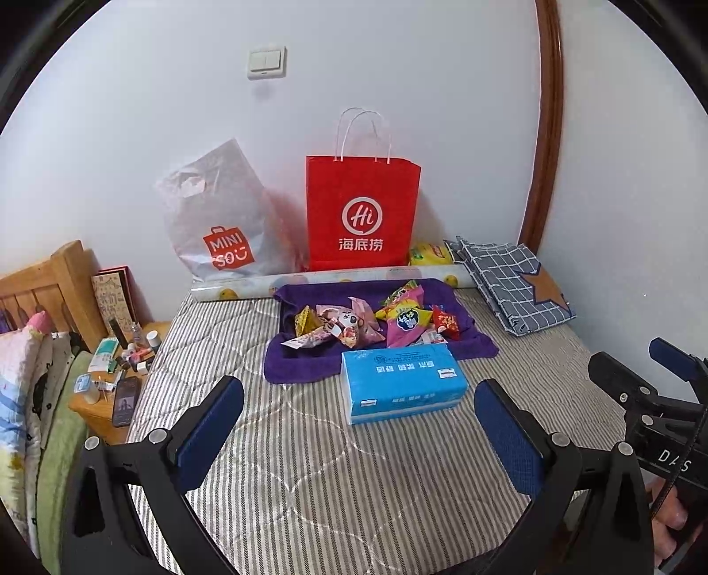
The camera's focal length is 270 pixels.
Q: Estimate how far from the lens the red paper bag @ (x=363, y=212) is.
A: Depth: 21.3 in.
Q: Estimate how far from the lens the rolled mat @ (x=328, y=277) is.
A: Depth: 21.6 in.
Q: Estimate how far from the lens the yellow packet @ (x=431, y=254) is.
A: Depth: 26.4 in.
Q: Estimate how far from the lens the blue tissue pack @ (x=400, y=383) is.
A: Depth: 12.5 in.
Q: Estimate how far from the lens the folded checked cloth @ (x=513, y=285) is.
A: Depth: 23.2 in.
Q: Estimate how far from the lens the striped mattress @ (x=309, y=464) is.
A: Depth: 10.8 in.
